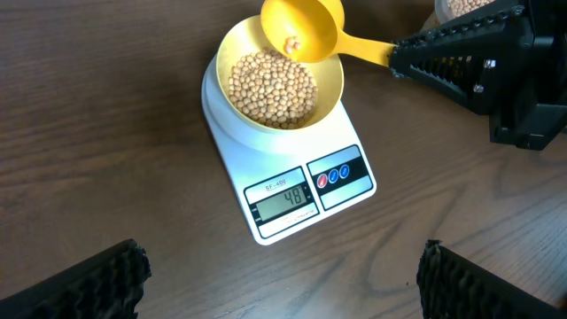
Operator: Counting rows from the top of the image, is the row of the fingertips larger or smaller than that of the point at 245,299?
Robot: Smaller
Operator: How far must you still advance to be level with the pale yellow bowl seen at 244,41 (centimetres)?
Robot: 23 cm
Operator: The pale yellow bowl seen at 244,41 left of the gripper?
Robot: Yes
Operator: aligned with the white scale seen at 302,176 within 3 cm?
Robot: No
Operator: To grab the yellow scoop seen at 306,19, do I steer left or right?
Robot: Right
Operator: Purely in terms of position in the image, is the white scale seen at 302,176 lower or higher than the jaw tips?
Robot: Higher
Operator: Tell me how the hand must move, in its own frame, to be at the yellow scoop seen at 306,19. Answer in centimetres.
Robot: 2 cm right / 7 cm up / 19 cm forward
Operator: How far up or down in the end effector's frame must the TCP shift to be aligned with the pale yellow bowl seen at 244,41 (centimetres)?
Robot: 5 cm up
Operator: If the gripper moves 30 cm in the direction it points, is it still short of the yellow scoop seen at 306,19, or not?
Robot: No
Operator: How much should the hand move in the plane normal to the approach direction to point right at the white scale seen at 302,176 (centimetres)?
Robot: 2 cm right / 8 cm down
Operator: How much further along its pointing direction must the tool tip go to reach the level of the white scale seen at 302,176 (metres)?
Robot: 0.20 m
